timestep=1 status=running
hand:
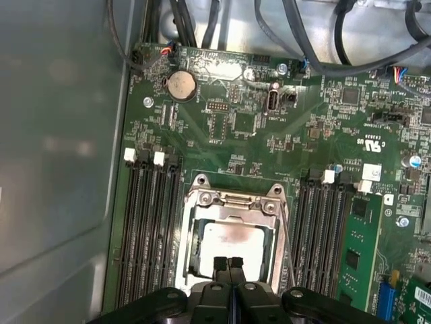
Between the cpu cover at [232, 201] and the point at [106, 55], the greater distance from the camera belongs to the cpu cover at [232, 201].
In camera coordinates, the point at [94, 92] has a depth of 6.2 inches.
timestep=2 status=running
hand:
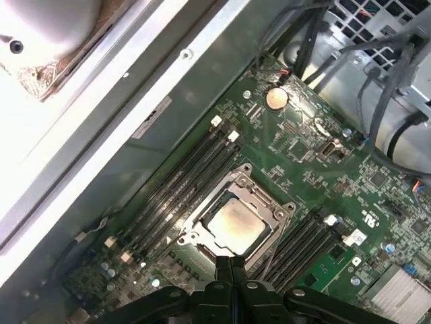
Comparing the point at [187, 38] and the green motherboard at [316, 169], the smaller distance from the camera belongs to the point at [187, 38].
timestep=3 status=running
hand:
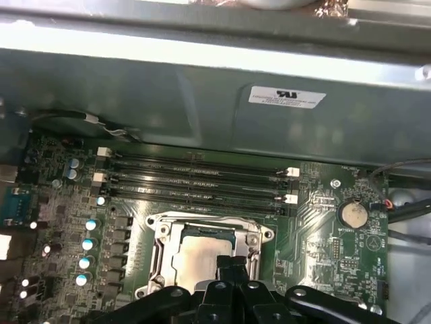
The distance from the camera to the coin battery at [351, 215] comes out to 8.2 inches.
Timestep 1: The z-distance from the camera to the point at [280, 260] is 7.6 inches.
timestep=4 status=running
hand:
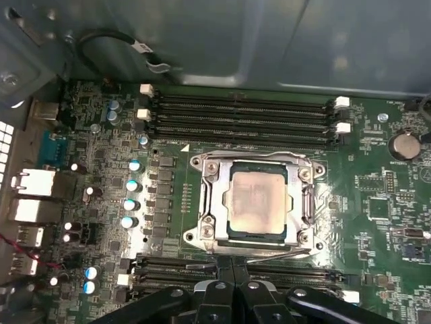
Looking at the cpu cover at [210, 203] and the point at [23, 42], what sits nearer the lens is the point at [23, 42].
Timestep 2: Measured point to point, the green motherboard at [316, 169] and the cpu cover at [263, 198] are 2.3 inches apart.
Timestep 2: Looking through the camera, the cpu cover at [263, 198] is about 9.8 inches away.
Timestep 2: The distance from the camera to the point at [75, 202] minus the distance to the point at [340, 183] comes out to -5.4 inches.
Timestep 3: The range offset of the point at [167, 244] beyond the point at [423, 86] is 5.2 inches.
